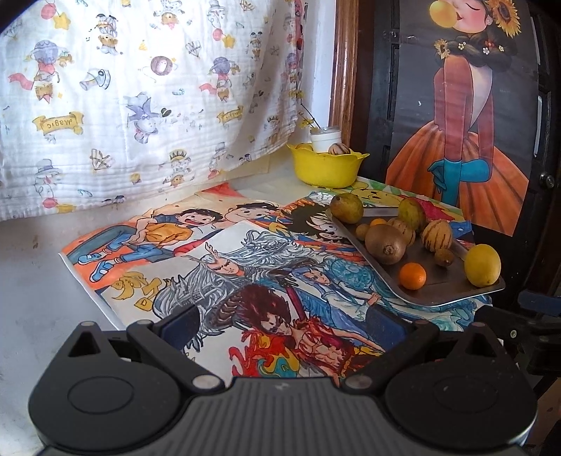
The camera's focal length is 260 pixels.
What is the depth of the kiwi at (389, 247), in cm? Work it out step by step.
True size: about 5.7 cm
Edges: (369, 227), (401, 259)
Size in pixels = sqrt((401 - 369)^2 + (259 - 227)^2) = 45 px
Depth = focal length * true size / size in pixels = 260 * 5.7 / 45 = 32.9 cm
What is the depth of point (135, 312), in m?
0.18
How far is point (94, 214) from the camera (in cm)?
31.6
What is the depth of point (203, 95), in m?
0.36
